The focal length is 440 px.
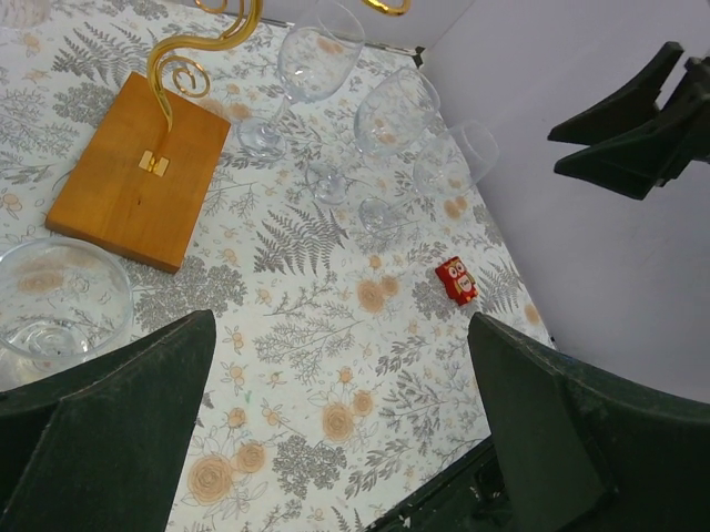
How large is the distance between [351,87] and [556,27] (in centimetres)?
37.4

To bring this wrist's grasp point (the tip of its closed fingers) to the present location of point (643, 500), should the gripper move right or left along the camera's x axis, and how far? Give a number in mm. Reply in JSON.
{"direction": "right", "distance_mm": 46}

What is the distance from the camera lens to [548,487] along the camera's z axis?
0.302 feet

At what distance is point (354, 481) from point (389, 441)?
6.6 cm

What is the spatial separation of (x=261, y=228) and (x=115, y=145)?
175mm

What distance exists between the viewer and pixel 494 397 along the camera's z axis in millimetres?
124

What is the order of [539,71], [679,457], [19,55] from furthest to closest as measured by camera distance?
[539,71] → [19,55] → [679,457]

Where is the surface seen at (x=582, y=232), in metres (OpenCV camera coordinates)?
(0.411, -0.066, 0.750)

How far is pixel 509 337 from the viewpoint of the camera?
116 millimetres

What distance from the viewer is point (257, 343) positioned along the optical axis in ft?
1.519

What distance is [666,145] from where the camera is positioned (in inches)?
13.91

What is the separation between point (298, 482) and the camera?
42.9 centimetres

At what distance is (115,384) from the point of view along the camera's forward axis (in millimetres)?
86

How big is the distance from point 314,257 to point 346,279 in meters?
0.052

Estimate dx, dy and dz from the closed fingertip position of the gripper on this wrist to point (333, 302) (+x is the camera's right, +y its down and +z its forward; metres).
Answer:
(-0.015, 0.022, 0.392)

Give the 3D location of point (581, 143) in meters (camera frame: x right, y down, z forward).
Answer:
(0.243, -0.131, 0.446)

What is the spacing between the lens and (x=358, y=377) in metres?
0.518

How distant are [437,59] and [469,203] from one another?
0.366 metres

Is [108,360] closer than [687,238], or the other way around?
[108,360]

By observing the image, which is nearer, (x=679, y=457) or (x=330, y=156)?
(x=679, y=457)

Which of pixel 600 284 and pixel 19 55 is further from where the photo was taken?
pixel 600 284

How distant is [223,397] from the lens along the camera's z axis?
42.1 cm

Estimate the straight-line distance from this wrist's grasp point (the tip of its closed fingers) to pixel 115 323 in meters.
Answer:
0.322

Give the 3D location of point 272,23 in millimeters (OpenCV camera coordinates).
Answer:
(-119, -396, 693)

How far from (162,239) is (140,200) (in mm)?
47

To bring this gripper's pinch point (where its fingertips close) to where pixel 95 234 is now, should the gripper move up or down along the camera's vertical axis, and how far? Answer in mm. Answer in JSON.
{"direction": "up", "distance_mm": 50}

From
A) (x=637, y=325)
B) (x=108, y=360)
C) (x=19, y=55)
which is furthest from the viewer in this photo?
(x=637, y=325)
